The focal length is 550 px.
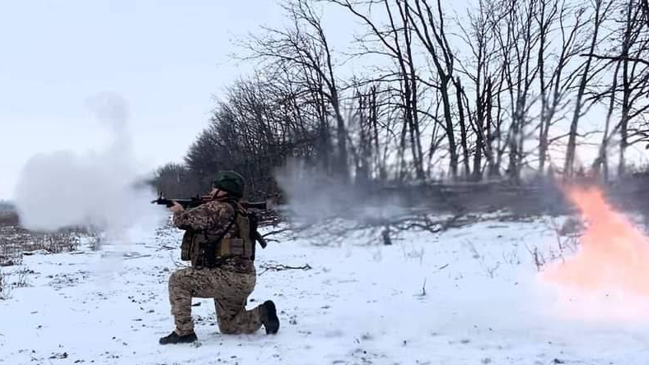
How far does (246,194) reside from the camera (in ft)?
30.1

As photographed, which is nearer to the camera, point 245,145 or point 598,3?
point 598,3

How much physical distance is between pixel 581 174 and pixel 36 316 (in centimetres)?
742

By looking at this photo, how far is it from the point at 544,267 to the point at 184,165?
8028 mm

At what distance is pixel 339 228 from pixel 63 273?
8.28 metres

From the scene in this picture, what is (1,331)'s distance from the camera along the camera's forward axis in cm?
690

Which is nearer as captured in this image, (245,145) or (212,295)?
(212,295)

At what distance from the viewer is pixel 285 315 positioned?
25.1 feet

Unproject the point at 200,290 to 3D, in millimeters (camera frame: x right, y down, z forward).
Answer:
(-1468, 1281, 6405)

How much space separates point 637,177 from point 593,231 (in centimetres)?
192

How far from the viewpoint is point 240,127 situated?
14762 mm

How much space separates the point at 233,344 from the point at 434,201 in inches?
107

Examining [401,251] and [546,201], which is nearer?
[546,201]

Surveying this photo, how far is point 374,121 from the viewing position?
5.72 m

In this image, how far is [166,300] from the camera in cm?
905

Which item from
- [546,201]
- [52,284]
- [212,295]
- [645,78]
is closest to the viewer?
[645,78]

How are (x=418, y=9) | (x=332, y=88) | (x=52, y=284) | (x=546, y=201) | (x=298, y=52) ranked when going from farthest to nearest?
(x=418, y=9), (x=298, y=52), (x=52, y=284), (x=332, y=88), (x=546, y=201)

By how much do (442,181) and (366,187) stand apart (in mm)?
788

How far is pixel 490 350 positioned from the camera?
5597 mm

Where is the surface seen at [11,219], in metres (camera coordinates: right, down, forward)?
(-21.33, 2.49, 36.29)

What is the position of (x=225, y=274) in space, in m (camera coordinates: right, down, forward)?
(-1.18, 1.09, 6.45)

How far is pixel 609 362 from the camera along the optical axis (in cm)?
506

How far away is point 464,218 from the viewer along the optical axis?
19.6 ft
